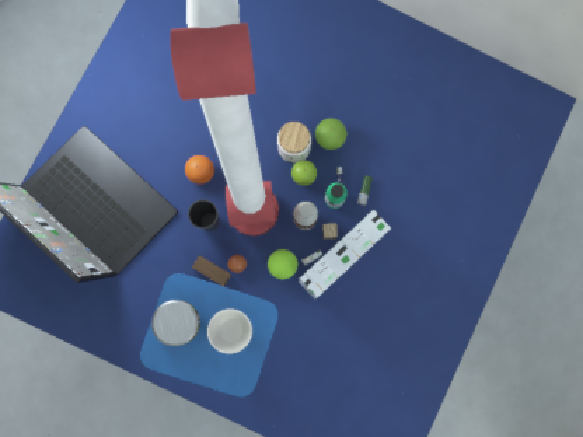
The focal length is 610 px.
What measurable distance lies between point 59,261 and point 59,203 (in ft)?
0.805

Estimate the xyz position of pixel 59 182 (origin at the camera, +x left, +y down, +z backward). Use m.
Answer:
(0.537, -0.082, -1.465)

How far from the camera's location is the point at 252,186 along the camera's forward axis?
3.894 ft

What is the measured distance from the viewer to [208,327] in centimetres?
113.8

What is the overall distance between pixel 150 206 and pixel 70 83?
0.916 meters

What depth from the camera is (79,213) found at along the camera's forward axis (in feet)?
4.768

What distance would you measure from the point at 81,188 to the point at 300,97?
0.560 m

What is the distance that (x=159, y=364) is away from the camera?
1.161 meters

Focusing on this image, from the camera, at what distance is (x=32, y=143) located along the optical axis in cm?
211.6

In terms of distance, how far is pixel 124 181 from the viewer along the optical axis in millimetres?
1465

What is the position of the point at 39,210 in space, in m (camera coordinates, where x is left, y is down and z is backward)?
(0.562, -0.016, -1.411)

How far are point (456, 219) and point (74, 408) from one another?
135.8cm

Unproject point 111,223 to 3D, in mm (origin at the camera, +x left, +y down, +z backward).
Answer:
(417, 13, -1449)

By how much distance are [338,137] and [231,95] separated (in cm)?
61.5

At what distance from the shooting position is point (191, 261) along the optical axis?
1447 mm

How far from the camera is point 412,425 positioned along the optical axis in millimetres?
1386

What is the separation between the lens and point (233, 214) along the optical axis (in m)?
1.321
